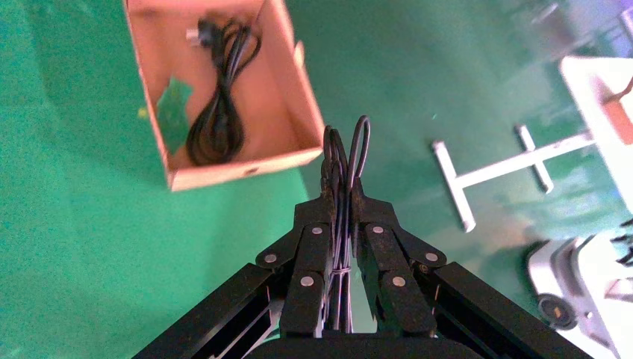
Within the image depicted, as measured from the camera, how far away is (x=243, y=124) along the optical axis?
16.48 inches

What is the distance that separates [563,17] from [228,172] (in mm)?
1426

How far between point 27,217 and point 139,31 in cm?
24.3

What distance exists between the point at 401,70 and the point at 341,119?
0.658ft

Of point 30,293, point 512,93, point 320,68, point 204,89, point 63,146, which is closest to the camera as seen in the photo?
point 30,293

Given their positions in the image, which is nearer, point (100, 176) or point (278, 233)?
point (100, 176)

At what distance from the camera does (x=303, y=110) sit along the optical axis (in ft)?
1.406

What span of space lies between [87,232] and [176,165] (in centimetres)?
10.7

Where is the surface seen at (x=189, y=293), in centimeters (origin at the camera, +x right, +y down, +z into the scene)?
(-13.4, 11.5, 33.7)

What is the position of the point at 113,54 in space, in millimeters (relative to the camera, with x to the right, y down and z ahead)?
(-239, -150, 375)

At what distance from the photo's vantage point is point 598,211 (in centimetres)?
85.1

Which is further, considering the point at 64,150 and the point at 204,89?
the point at 204,89

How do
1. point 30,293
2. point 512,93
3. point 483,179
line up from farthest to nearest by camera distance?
1. point 512,93
2. point 483,179
3. point 30,293

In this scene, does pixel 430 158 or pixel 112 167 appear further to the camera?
pixel 430 158

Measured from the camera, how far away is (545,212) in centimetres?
71.7

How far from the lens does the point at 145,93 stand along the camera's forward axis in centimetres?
35.3

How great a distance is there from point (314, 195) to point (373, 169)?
12.2cm

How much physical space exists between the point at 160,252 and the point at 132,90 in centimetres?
18.8

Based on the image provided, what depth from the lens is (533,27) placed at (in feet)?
3.329

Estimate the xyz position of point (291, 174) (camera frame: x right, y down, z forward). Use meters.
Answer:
(-0.036, -0.011, 0.438)

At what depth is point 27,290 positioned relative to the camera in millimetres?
280

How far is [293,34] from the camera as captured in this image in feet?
1.720

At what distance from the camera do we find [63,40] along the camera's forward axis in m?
0.355
